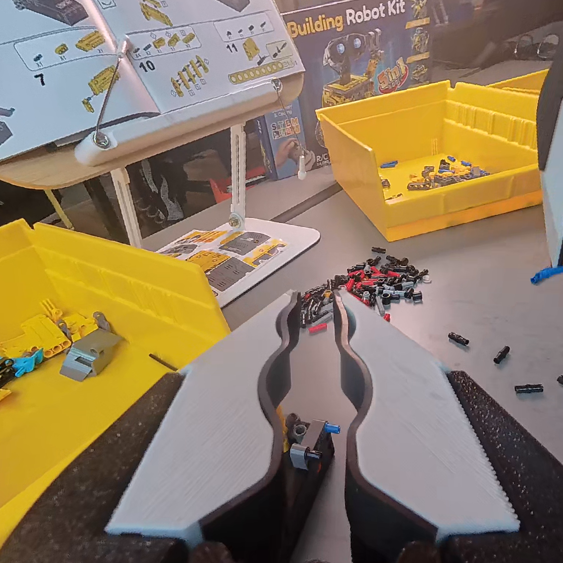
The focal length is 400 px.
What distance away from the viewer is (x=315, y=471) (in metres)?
0.205

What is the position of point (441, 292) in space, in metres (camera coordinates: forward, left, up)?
(0.351, -0.146, -0.013)

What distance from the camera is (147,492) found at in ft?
0.221

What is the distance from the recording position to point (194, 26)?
409mm

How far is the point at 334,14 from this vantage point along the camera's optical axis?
0.665 m

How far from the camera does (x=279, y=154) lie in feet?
2.387

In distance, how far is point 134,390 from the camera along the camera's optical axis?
0.326 m

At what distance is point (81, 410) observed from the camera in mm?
318

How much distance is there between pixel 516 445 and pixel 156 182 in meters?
2.536

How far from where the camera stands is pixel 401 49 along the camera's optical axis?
0.716 metres

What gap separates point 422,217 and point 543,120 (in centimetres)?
17.9

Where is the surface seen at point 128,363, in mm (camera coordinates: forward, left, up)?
(358, 129, -75)

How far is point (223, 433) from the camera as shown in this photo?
78mm

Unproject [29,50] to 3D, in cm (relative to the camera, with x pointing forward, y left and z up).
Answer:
(32.2, 16.7, 15.1)
